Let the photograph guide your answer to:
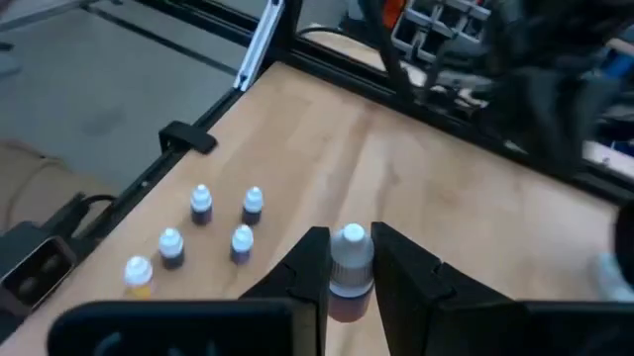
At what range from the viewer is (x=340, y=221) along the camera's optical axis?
351 millimetres

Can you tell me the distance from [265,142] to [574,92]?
0.300 metres

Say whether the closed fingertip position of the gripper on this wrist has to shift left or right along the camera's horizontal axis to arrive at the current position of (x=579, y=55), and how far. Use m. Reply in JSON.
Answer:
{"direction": "right", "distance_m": 0.187}

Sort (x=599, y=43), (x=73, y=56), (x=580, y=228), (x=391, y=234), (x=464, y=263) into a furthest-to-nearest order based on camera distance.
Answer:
(x=73, y=56) → (x=580, y=228) → (x=464, y=263) → (x=599, y=43) → (x=391, y=234)

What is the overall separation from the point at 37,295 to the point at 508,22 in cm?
42.6

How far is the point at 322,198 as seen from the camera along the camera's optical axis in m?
0.364

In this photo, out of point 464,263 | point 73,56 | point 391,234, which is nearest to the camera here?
point 391,234

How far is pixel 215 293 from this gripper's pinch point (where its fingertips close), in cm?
20.2

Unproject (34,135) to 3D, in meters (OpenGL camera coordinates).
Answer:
(-1.035, 0.157, -1.159)

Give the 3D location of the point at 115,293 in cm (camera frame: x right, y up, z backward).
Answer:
(-15.8, -8.9, -24.8)

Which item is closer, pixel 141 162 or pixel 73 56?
pixel 141 162

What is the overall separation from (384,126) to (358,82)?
0.283 ft

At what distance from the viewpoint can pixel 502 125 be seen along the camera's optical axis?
261mm

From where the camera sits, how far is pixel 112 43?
1629mm

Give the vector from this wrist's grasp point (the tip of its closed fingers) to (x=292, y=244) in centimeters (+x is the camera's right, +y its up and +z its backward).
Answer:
(-3.6, -4.6, -20.8)

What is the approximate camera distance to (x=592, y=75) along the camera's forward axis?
9.27 inches

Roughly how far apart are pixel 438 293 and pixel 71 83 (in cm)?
176.1

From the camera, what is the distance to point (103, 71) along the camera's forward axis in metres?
1.471

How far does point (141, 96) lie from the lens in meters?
1.427

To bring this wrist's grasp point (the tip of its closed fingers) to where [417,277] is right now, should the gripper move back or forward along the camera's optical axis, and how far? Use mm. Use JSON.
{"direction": "back", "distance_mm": 42}

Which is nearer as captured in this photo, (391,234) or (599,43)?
(391,234)

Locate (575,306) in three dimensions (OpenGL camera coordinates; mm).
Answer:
(29, -14, -35)

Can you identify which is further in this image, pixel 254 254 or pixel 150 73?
pixel 150 73

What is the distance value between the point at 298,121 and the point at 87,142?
1136 mm

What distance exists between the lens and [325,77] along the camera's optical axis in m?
0.515

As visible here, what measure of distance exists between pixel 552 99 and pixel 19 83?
1.785 m

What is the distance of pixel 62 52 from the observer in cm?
148.5
